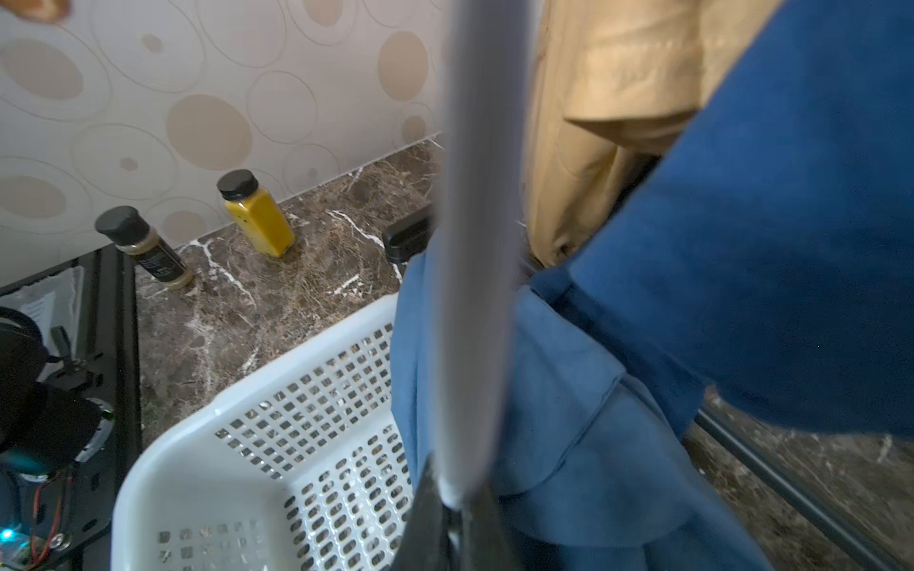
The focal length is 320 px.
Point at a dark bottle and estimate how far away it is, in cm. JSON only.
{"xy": [143, 247], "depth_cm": 37.9}
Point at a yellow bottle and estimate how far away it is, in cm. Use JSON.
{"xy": [257, 217], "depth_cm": 40.5}
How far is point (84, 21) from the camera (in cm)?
35.9
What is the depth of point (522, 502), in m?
0.158
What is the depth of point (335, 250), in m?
0.457
